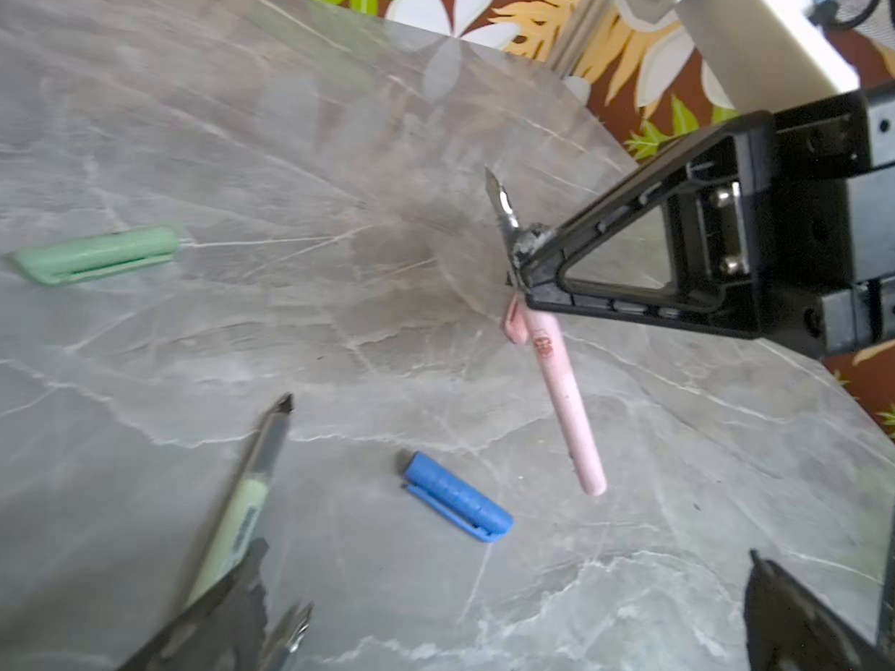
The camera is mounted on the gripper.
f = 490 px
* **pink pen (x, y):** <564, 405>
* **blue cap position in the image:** <458, 499>
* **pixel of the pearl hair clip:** Not in this picture.
